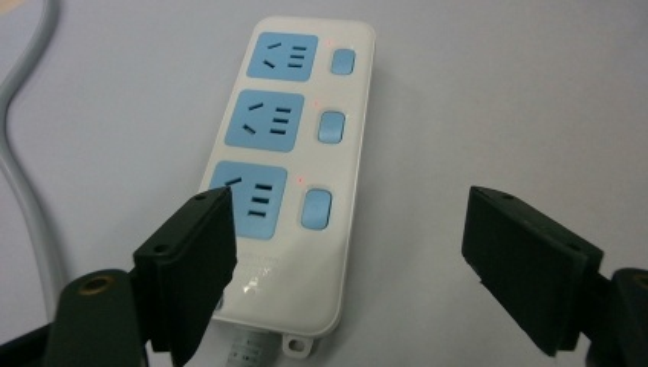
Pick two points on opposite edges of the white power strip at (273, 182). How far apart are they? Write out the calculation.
True span ≈ 6.9 cm
Edge pixels: (205, 174), (355, 193)
Span in pixels = √((355 − 205)² + (193 − 174)²) = 151 px
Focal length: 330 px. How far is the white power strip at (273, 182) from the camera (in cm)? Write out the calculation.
Depth = focal length × true span / span in pixels = 330 × 6.9 / 151 = 15.1 cm
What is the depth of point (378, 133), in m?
0.191
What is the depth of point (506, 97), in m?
0.198
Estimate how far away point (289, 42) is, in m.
0.185
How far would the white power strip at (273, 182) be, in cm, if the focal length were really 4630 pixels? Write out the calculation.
Depth = focal length × true span / span in pixels = 4630 × 6.9 / 151 = 211.6 cm
